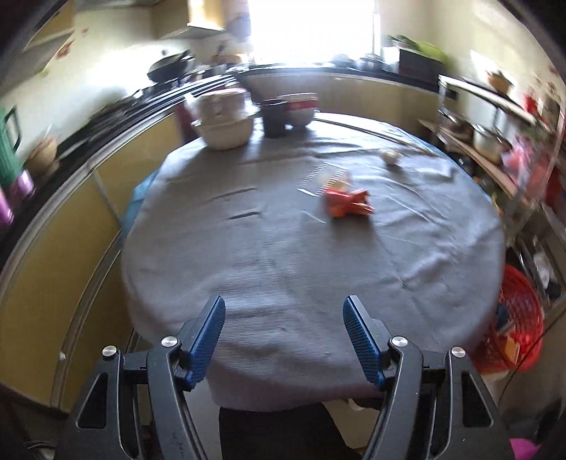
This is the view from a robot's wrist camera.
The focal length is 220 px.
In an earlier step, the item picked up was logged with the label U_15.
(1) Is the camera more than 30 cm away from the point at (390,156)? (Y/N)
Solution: Y.
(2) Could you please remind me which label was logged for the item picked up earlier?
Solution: U_15
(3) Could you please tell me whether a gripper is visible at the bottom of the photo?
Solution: Yes, it is.
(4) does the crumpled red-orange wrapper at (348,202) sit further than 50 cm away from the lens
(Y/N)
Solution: N.
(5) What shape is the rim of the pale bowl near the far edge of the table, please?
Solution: Round
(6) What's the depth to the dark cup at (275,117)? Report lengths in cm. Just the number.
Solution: 52.5
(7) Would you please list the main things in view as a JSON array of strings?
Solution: ["table with grey covering", "crumpled red-orange item", "stacked bowls", "dark cup-like container", "red basket", "metal pot", "shelf rack", "kitchen counter", "cabinets", "window", "black gripper fingers"]
